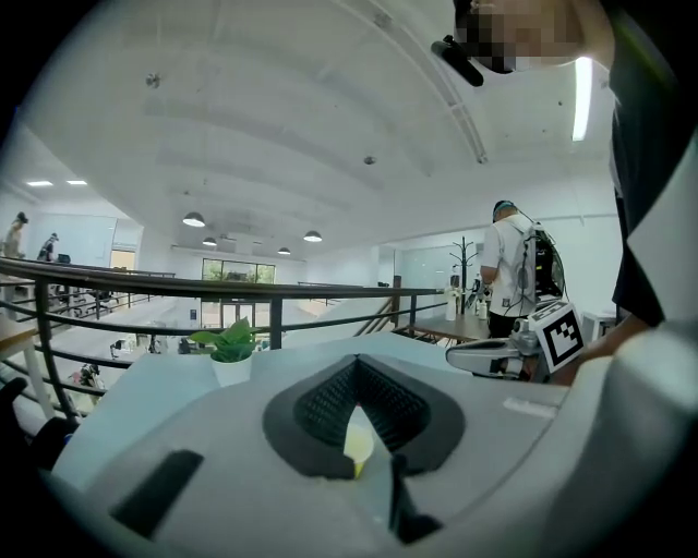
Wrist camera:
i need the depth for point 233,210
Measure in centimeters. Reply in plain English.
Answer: The range from the camera to point 233,210 is 451.1 cm.
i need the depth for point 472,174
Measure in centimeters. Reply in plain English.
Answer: The range from the camera to point 472,174 is 263.7 cm.
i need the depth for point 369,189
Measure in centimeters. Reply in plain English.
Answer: The range from the camera to point 369,189 is 427.4 cm.
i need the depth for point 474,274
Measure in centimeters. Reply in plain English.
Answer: The range from the camera to point 474,274 is 420.9 cm.
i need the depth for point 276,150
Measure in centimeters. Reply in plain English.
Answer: The range from the camera to point 276,150 is 278.4 cm.
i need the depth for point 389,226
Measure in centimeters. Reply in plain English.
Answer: The range from the camera to point 389,226 is 419.1 cm.
